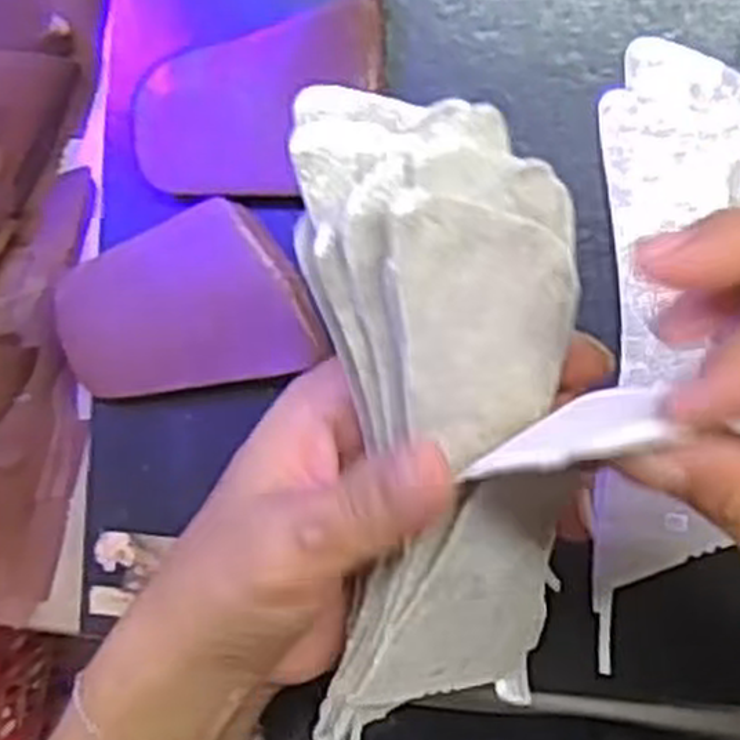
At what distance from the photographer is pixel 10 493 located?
40.7 centimetres

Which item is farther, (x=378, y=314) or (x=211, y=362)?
(x=211, y=362)

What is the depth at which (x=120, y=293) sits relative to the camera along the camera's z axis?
376 mm

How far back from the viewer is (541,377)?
25.1 cm

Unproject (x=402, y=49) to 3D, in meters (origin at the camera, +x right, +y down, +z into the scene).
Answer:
(0.011, -0.105, 0.366)

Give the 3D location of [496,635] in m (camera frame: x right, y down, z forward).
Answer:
(0.035, 0.073, 0.300)

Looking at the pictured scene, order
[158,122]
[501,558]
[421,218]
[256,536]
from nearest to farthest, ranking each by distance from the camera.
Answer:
[421,218] < [256,536] < [501,558] < [158,122]

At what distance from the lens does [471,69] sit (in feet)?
1.197

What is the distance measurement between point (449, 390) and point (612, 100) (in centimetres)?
15.6

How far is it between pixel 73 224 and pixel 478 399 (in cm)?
21.2

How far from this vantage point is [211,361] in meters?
0.377

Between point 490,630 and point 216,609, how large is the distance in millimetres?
77

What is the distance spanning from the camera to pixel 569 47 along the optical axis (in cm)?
36.0

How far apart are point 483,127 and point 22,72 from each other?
0.202 metres

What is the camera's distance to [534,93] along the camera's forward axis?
0.362m

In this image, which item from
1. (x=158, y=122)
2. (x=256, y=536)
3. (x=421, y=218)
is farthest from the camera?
(x=158, y=122)

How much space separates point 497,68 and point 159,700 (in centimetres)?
22.1

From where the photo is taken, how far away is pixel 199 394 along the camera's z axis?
381 mm

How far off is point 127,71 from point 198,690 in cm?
20.2

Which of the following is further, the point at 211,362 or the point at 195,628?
the point at 211,362

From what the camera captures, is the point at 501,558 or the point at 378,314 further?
the point at 501,558

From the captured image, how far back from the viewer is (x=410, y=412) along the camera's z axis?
0.243 meters

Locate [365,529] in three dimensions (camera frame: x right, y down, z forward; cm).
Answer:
(-0.1, 3.5, 24.2)
